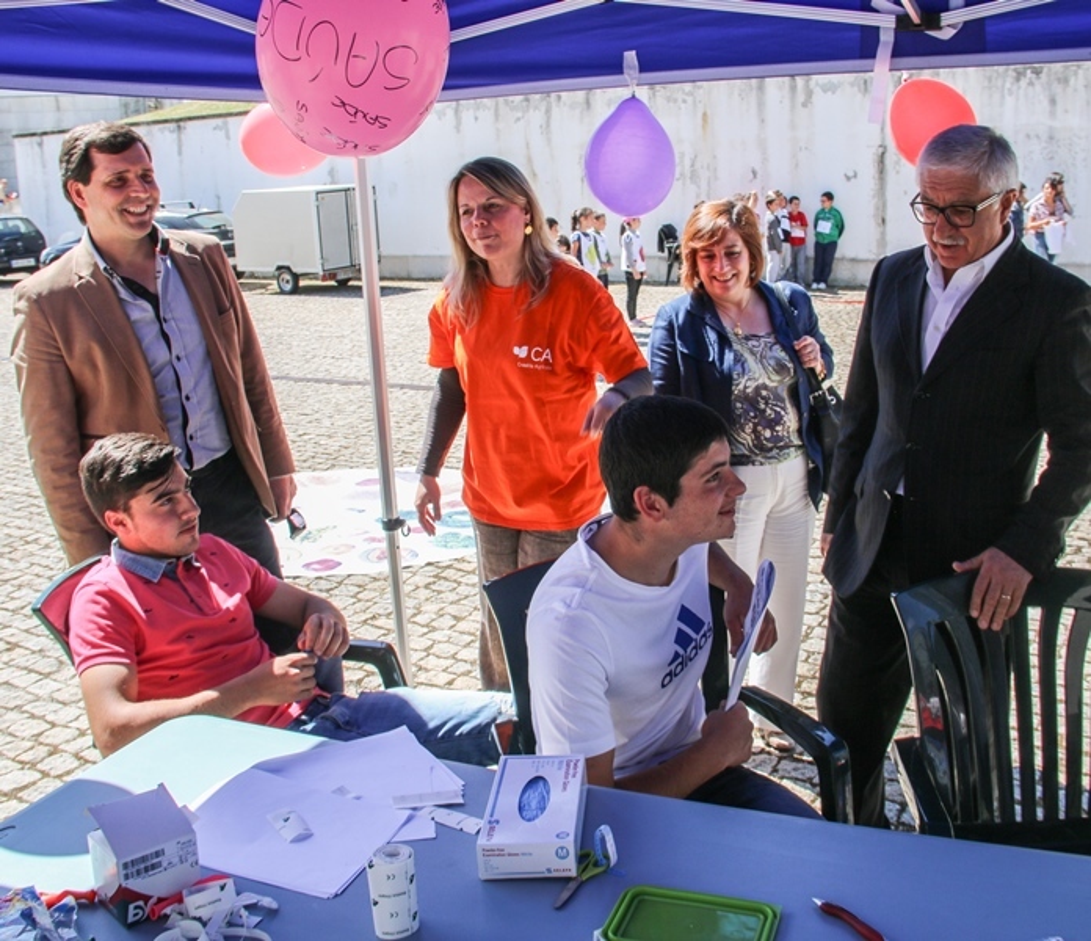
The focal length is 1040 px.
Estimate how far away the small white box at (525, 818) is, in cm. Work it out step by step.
Opposite edges: (531, 755), (531, 878)
Real span ~ 19.5 cm
Span in pixels = 878 - 755 = 123 px
Depth = focal length * real span / span in pixels = 1040 * 19.5 / 123 = 164.9 cm
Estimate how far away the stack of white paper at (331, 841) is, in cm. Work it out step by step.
Opposite edges: (195, 810), (368, 858)
Real span ~ 31.3 cm
Span in pixels = sqrt((368 - 195)**2 + (858 - 810)**2) = 180 px
Depth = focal length * real span / span in pixels = 1040 * 31.3 / 180 = 180.8 cm
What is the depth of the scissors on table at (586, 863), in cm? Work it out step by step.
Opposite edges: (610, 828), (555, 909)
Real span ~ 15.6 cm
Span in pixels = sqrt((610 - 555)**2 + (909 - 828)**2) = 98 px
Depth = focal length * real span / span in pixels = 1040 * 15.6 / 98 = 165.6 cm
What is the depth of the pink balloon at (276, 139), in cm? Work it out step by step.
Opposite edges: (247, 115), (309, 171)
Real span ~ 33.2 cm
Span in pixels = sqrt((309 - 247)**2 + (171 - 115)**2) = 84 px
Depth = focal length * real span / span in pixels = 1040 * 33.2 / 84 = 411.0 cm
